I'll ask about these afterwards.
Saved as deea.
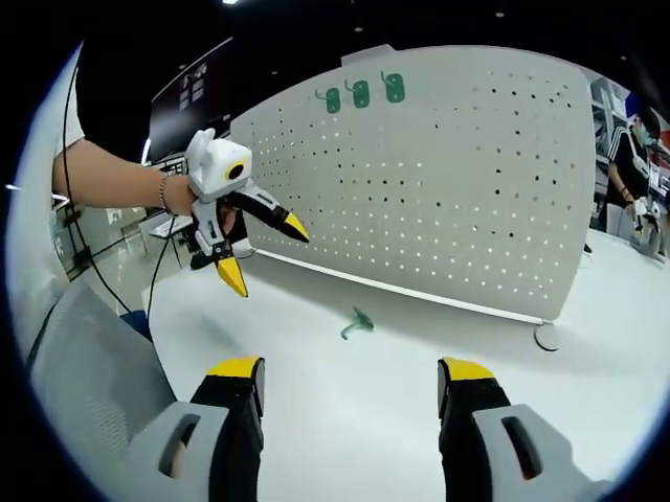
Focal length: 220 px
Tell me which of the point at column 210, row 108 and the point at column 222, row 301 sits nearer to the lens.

point at column 222, row 301

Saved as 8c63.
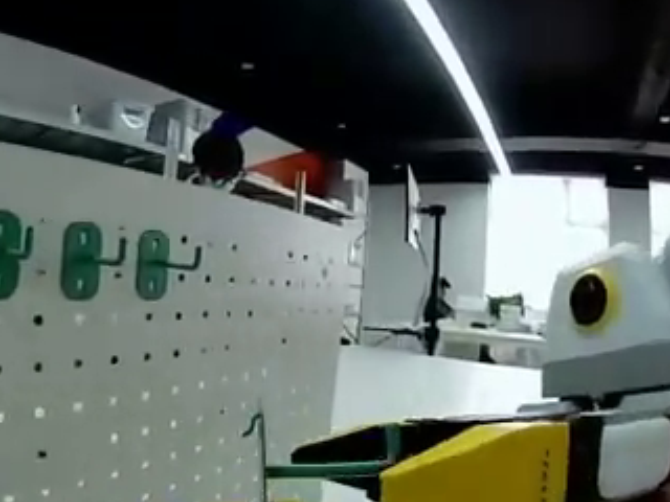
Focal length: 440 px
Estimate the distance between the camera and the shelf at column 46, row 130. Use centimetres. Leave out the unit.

204.1

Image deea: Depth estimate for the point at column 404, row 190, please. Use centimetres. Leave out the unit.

28.9

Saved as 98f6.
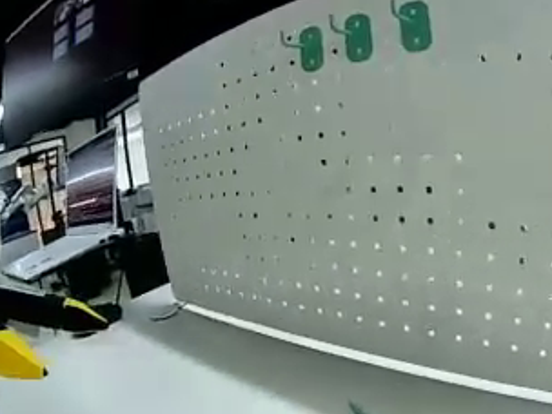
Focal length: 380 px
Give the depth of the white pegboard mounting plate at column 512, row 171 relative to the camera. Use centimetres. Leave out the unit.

24.1

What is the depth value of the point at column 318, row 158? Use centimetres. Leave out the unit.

36.2

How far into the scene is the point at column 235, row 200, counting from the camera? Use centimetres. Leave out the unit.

45.8

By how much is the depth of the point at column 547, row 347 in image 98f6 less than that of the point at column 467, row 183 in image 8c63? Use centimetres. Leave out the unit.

546.6

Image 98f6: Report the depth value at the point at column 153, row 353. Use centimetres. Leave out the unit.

47.2

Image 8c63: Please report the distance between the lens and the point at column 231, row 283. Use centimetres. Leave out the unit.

32.9

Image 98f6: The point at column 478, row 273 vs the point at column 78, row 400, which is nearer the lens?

point at column 478, row 273

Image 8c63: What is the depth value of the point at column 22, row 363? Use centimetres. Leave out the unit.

18.0

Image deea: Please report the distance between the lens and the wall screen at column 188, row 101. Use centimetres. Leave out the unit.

51.6

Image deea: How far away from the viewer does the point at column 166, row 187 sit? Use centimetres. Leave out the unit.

22.1

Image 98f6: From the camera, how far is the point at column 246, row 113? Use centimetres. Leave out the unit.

41.8

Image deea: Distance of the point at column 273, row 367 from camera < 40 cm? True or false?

true

